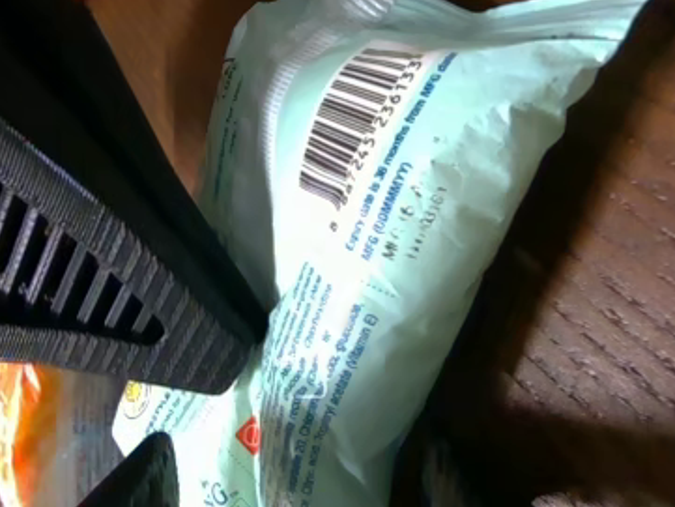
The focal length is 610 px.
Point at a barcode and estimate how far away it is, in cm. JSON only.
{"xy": [367, 79], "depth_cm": 8.5}
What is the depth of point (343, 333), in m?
0.088
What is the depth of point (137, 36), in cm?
20.7
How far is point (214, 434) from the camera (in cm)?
11.4
